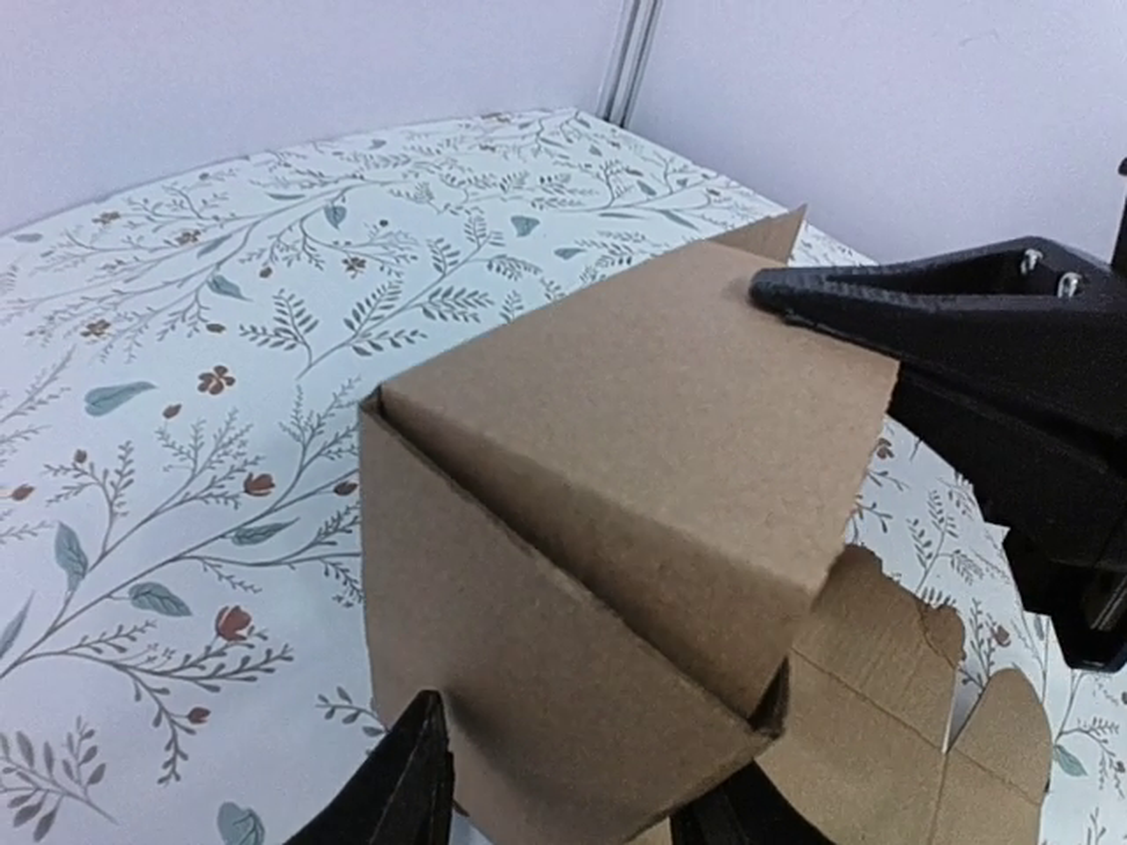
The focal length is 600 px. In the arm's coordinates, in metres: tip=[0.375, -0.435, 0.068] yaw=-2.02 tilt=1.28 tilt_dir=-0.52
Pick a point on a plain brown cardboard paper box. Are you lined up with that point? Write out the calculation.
Plain brown cardboard paper box: at (611, 484)
Going straight down, the gripper lands at: (560, 723)
Gap right in the picture ~ -0.006 m (measured parallel to the ground, though from here the point appears right of the landing spot)
Gap up in the picture ~ 0.007 m
Picture right, in the arm's axes = (cos(yaw), sin(yaw)) = (cos(-2.02), sin(-2.02)) = (-0.434, -0.901)
Picture up, in the arm's axes = (-sin(yaw), cos(yaw)) = (0.901, -0.434)
Move = gap right * picture right + gap up * picture up = -0.006 * (-0.434, -0.901) + 0.007 * (0.901, -0.434) = (0.009, 0.002) m
New position = tip + move = (0.375, -0.435) + (0.009, 0.002) = (0.384, -0.433) m
Length of the move = sqrt(0.009**2 + 0.002**2) = 0.009 m
Lined up (within 0.02 m)? 0.009 < 0.02, so yes
